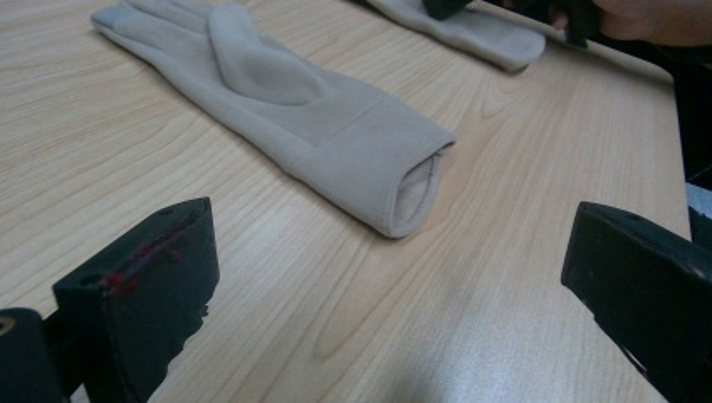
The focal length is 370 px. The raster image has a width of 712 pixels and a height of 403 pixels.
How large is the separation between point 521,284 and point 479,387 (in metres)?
0.050

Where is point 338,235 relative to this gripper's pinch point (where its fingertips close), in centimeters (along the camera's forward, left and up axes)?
(4.1, 1.7, -0.7)

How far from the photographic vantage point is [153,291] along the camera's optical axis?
63 millimetres

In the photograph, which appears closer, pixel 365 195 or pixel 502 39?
pixel 365 195

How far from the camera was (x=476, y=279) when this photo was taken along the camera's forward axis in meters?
0.151

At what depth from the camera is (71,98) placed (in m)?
0.186

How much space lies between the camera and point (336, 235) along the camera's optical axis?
0.507 ft

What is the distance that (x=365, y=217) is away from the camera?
15.8cm

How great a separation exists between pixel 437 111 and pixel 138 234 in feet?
0.664

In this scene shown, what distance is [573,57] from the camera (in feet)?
1.101

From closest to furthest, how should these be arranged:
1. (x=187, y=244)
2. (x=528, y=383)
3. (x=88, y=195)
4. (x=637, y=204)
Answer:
(x=187, y=244), (x=528, y=383), (x=88, y=195), (x=637, y=204)

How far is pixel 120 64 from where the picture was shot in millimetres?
213

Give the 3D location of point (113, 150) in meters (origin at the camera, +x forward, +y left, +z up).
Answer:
(0.166, 0.112, 0.024)

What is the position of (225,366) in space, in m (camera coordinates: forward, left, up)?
(0.113, 0.041, -0.051)

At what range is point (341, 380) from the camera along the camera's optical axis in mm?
116

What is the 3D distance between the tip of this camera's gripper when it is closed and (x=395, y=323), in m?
0.041

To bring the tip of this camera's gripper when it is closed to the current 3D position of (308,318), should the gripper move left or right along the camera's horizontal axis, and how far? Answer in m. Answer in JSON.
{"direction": "left", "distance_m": 0.026}

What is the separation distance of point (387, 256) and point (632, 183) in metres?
0.168

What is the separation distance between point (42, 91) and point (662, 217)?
13.24 inches

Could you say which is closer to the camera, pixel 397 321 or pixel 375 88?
pixel 397 321

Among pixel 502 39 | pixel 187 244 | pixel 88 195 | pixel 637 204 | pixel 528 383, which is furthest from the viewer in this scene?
pixel 502 39

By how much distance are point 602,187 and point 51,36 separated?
341 millimetres

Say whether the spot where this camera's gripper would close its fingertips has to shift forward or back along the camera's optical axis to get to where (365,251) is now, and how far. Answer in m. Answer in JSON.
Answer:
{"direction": "forward", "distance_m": 0.038}

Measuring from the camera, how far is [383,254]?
0.152 meters

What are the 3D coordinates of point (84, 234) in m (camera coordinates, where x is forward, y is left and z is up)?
(0.136, 0.102, -0.012)

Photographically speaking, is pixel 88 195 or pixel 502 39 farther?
pixel 502 39

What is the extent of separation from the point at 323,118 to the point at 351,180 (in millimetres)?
53
